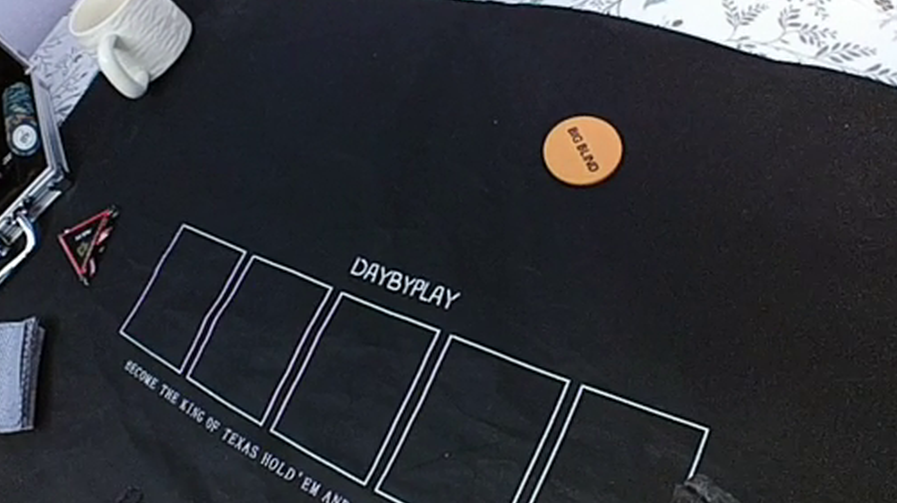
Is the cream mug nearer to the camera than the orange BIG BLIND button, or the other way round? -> Going with the orange BIG BLIND button.
